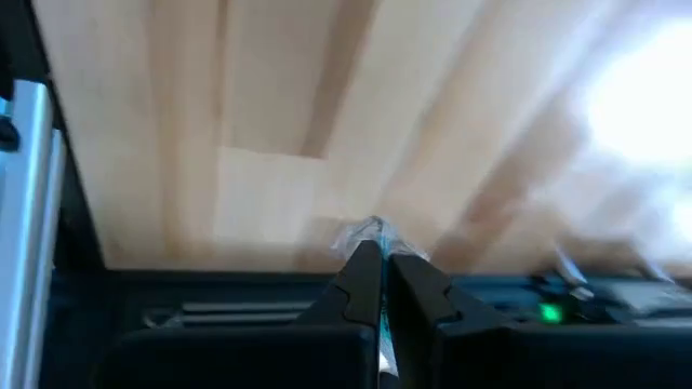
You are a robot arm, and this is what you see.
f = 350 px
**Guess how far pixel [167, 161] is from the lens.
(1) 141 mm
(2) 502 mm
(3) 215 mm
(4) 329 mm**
1

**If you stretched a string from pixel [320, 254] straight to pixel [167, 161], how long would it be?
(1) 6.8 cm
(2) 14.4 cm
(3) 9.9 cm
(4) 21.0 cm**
3

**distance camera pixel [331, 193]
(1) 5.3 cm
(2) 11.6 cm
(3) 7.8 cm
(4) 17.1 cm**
4

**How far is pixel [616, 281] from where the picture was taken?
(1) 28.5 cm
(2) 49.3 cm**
1

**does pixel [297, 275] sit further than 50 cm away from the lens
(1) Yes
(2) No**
2

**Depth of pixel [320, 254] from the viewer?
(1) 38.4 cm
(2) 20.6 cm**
2

